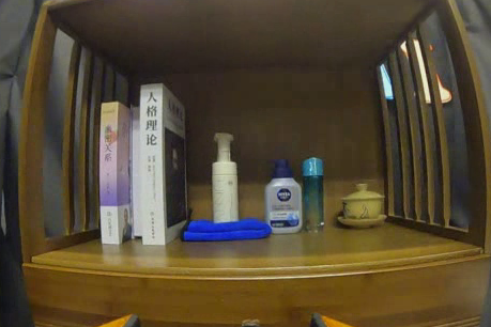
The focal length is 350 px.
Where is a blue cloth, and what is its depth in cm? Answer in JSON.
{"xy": [202, 230], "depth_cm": 51.5}
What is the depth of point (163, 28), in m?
0.49
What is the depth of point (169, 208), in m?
0.52
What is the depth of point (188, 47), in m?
0.57
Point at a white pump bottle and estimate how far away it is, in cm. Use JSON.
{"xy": [226, 169], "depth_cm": 58.7}
